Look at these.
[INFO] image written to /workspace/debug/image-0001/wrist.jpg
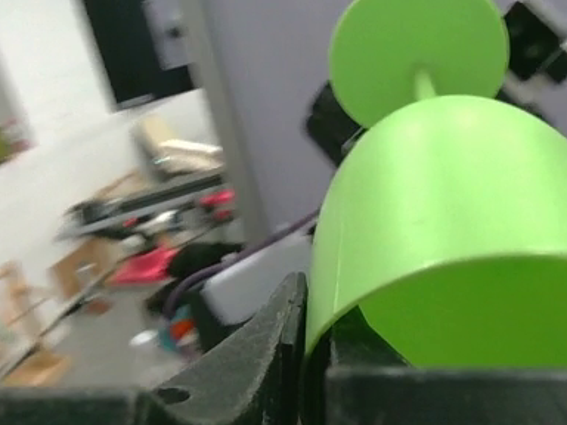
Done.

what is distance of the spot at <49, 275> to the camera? approximately 329 cm
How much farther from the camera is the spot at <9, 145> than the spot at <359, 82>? approximately 287 cm
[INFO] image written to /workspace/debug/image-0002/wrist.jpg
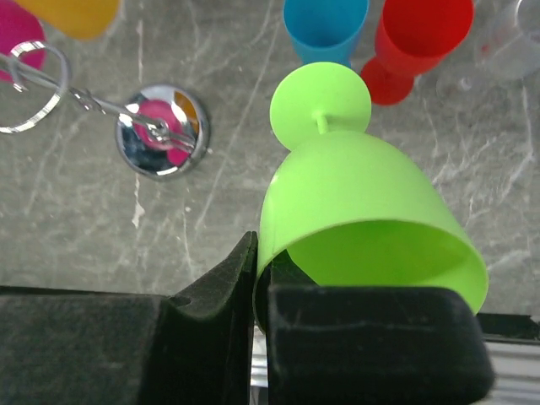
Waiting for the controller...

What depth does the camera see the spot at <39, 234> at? approximately 54 cm
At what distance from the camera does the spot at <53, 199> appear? approximately 53 cm
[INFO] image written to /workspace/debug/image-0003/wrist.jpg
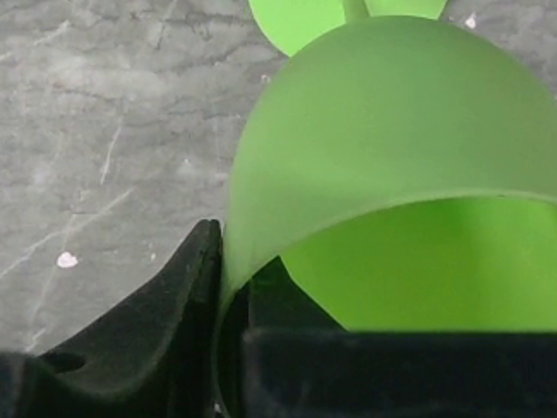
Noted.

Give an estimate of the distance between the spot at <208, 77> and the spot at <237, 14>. approximately 3 cm
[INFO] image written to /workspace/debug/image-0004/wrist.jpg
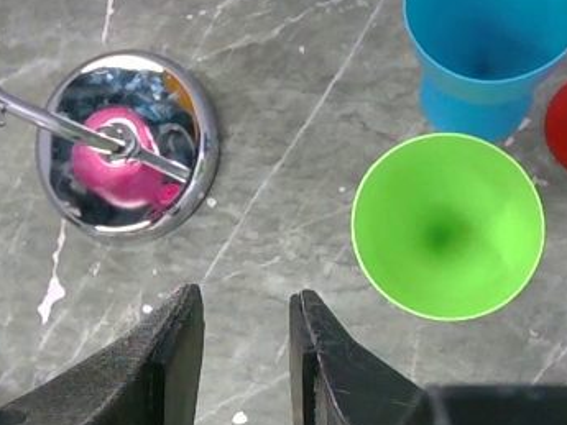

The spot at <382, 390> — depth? approximately 8 cm
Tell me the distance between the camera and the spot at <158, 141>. approximately 47 cm
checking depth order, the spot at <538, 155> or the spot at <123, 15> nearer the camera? the spot at <538, 155>
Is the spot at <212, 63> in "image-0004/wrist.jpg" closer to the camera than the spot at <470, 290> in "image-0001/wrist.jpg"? no
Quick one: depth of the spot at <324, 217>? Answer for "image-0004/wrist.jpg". approximately 46 cm
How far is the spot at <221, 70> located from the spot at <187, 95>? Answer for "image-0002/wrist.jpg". approximately 7 cm
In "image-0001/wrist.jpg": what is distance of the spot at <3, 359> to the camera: approximately 275 cm
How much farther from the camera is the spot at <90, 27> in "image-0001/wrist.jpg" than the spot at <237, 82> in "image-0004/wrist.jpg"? 42 cm
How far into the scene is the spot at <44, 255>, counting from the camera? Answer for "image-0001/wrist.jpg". approximately 326 cm
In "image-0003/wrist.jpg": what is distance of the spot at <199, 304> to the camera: approximately 10 cm
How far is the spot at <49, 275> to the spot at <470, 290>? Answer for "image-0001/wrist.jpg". approximately 341 cm
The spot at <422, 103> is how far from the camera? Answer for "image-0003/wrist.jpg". approximately 11 cm
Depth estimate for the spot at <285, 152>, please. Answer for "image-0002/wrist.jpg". approximately 49 cm
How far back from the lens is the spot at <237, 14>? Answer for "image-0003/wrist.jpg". approximately 27 cm
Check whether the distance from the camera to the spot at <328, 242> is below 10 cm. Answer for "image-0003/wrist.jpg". no
